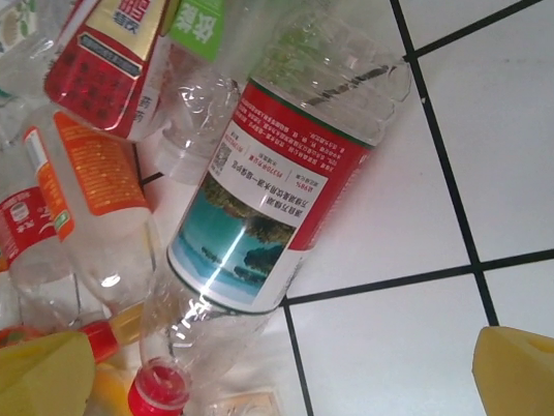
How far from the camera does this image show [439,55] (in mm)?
183

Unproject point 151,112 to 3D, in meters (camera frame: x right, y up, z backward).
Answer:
(-0.072, 0.055, -0.233)

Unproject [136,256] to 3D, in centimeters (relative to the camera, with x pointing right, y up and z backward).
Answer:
(-8.9, -3.0, -25.8)

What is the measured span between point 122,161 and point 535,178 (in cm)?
23.0

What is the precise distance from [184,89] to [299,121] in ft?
0.271

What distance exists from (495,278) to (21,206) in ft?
0.959

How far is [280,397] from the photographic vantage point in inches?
9.00

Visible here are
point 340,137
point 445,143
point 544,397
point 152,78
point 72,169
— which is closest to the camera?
point 544,397

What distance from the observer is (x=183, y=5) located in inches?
7.60

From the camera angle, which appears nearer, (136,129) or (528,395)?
(528,395)

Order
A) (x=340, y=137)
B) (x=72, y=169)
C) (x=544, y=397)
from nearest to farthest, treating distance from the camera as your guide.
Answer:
(x=544, y=397) → (x=340, y=137) → (x=72, y=169)

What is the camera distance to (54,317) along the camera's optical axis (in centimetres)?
35.0

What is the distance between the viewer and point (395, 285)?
0.194m

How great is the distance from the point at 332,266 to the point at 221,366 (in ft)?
0.281

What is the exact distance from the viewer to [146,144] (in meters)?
0.289

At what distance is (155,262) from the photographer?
0.877 feet

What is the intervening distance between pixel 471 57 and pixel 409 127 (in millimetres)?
39

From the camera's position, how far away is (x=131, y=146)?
29.6cm

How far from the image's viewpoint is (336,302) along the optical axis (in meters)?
0.210

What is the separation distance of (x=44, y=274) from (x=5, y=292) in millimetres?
112

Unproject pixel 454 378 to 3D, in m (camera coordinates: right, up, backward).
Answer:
(0.078, -0.075, -0.180)

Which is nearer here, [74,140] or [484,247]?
[484,247]

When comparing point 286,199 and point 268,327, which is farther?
point 268,327
